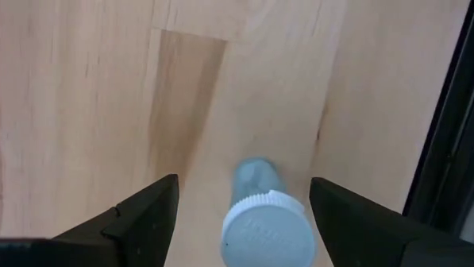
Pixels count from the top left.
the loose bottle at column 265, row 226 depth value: 7.8 cm.
